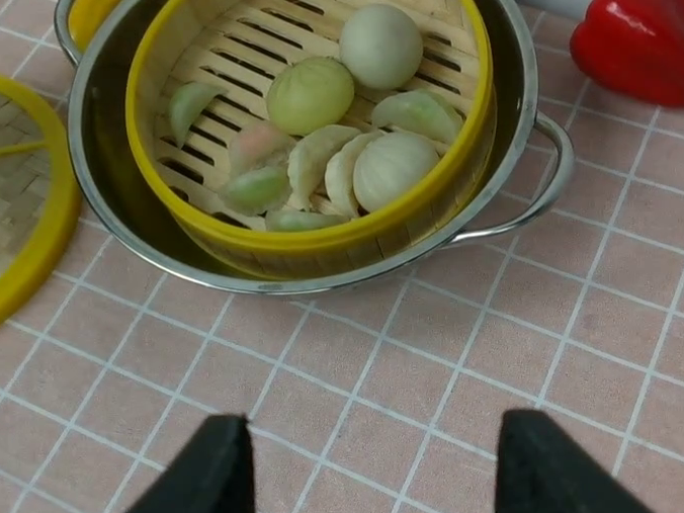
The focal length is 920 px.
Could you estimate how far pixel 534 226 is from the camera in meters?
0.56

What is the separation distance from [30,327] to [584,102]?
14.93 inches

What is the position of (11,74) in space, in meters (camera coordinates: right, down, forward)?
(-0.242, -0.134, 0.672)

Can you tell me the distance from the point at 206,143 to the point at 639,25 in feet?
0.89

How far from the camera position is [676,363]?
506mm

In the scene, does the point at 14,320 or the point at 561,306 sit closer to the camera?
the point at 561,306

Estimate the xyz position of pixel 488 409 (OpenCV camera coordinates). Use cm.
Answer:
(8.1, 8.4, 50.7)

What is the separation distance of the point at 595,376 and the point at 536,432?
421 mm

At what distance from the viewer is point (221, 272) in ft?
1.74

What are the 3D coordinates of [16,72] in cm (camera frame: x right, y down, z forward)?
(-23.8, -13.5, 67.1)

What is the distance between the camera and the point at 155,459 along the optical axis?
0.52 meters

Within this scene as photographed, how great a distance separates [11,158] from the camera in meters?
0.60

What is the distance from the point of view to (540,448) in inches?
4.01

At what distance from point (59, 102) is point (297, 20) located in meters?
0.18

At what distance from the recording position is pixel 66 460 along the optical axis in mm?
523

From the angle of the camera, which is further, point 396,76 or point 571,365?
point 396,76

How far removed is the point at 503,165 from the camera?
0.50 meters

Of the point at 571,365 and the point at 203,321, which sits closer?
the point at 571,365

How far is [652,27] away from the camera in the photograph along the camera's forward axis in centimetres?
53.9

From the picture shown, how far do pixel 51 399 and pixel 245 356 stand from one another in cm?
11.7
